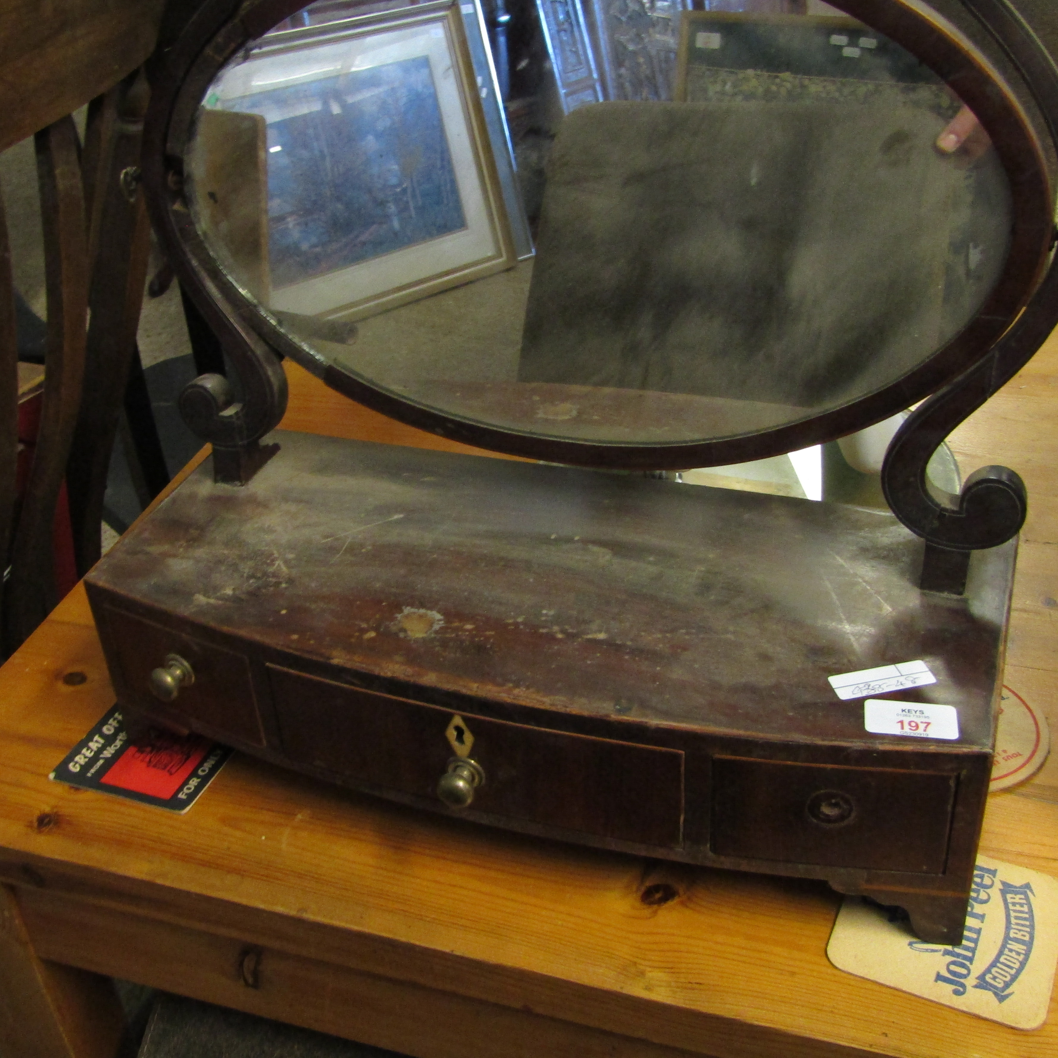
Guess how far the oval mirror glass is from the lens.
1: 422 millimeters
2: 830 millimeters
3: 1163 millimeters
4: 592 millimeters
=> 2: 830 millimeters
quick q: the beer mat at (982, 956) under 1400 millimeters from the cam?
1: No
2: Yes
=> 2: Yes
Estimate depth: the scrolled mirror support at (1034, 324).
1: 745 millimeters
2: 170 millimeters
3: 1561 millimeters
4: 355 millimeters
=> 1: 745 millimeters
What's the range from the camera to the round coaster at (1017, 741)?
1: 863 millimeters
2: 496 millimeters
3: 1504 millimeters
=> 1: 863 millimeters
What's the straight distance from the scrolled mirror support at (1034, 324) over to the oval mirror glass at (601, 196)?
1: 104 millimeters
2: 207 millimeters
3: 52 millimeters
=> 2: 207 millimeters
